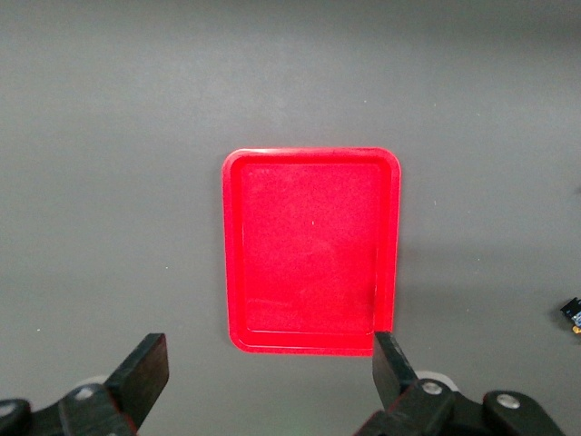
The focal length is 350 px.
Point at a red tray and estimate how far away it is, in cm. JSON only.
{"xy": [311, 213], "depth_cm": 55.7}
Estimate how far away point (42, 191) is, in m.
0.582
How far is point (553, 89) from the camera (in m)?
0.500
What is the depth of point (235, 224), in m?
0.555
